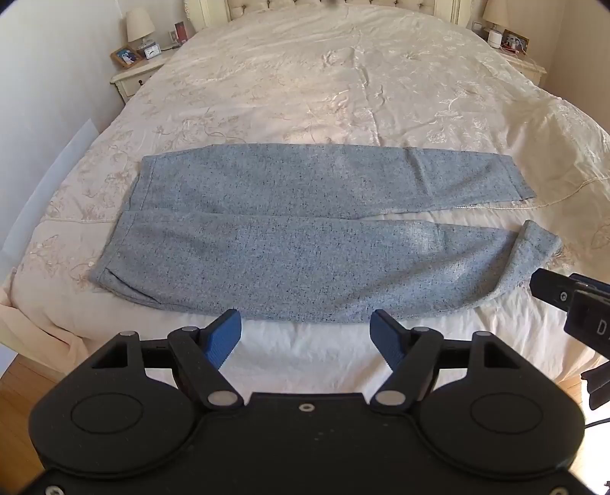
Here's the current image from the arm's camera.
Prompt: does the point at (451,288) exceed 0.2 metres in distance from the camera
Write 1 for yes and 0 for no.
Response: 1

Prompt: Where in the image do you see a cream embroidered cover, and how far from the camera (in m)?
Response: (343,76), 0.728 metres

